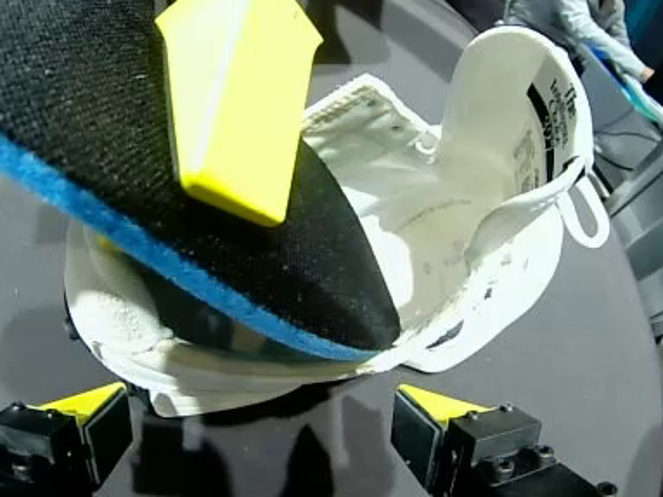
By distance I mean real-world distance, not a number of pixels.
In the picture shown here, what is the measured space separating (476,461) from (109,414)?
93 mm

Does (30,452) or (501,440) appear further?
(501,440)

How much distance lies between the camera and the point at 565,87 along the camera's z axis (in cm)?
8.6

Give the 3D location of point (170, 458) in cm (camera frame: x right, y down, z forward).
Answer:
(-7.8, 10.7, 15.1)

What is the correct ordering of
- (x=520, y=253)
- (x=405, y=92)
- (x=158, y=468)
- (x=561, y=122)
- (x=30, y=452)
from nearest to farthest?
(x=30, y=452), (x=561, y=122), (x=158, y=468), (x=520, y=253), (x=405, y=92)

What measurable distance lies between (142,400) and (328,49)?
1.145 feet

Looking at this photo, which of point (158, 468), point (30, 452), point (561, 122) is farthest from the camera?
point (158, 468)

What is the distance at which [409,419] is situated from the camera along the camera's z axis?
3.97 inches

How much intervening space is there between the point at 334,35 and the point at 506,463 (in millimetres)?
405

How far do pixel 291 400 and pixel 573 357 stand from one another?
0.23m

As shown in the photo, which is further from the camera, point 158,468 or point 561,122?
point 158,468

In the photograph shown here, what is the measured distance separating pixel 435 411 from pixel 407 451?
0.02 meters

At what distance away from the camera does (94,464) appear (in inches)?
2.49

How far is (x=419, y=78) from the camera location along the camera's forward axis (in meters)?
0.35

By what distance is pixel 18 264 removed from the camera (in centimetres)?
16.9

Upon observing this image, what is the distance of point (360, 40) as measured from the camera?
36.2 cm

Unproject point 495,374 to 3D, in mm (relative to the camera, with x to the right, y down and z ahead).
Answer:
(112, 82, 217)

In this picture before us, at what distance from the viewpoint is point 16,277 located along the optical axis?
165 mm

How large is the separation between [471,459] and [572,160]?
0.269 feet

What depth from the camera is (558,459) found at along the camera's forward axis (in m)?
0.20

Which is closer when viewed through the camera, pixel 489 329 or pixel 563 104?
pixel 563 104

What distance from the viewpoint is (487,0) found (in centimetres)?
224.7

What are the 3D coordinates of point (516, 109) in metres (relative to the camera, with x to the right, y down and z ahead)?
(0.069, -0.050, 0.116)
